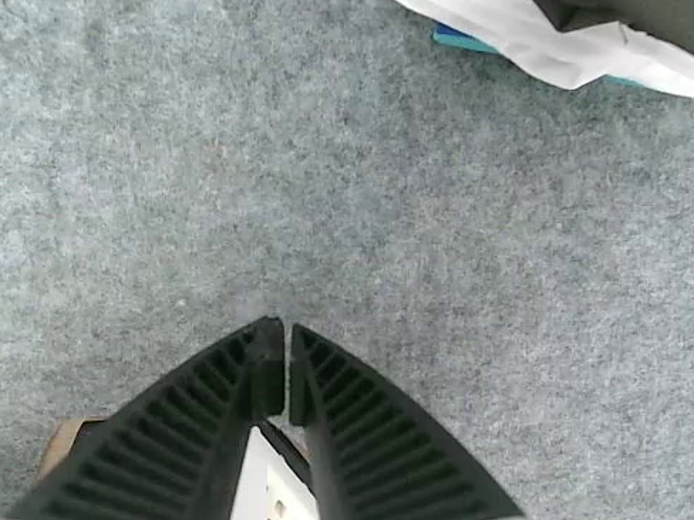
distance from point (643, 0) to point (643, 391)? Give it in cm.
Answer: around 17cm
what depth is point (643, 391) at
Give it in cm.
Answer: around 26cm
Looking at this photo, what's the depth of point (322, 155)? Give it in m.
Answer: around 0.22m
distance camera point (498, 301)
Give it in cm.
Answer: around 24cm
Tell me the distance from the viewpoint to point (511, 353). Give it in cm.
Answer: around 25cm
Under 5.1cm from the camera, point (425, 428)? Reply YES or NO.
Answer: NO
